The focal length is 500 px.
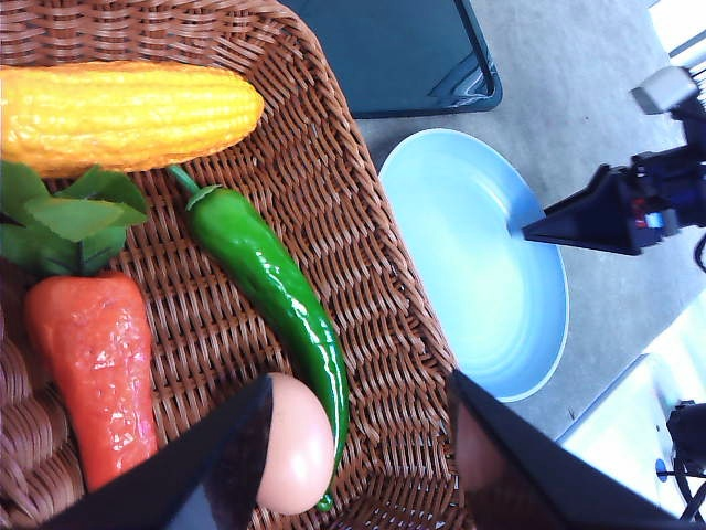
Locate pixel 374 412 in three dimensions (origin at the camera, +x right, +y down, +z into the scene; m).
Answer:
(0.004, 0.083, 0.283)

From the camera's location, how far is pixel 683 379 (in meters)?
0.540

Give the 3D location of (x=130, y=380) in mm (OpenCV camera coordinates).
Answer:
(-89, 44, 190)

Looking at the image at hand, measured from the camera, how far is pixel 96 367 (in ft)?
0.600

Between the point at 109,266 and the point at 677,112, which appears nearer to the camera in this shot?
the point at 109,266

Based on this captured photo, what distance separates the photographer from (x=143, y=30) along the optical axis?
232 millimetres

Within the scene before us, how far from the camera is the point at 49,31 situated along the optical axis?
0.683 ft

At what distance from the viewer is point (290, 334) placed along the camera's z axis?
0.249 m

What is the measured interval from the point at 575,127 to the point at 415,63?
24.6cm

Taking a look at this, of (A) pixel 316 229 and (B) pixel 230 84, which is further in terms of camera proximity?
(A) pixel 316 229

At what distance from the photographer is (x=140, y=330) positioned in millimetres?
195

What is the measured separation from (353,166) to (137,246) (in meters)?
0.114

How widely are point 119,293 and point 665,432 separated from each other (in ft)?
1.664

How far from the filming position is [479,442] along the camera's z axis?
99 mm

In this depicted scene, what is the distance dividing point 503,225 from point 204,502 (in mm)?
389

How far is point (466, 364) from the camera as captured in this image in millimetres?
360

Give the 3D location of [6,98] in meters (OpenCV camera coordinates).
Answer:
(-0.128, -0.059, 0.177)

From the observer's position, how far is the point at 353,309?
0.277 metres

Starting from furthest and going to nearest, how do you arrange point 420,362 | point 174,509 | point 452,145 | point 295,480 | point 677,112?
point 452,145
point 677,112
point 420,362
point 295,480
point 174,509

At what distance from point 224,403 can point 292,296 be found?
0.137 meters

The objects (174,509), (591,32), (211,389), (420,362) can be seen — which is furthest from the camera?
(591,32)

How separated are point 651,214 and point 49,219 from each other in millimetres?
372

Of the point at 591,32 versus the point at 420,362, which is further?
the point at 591,32
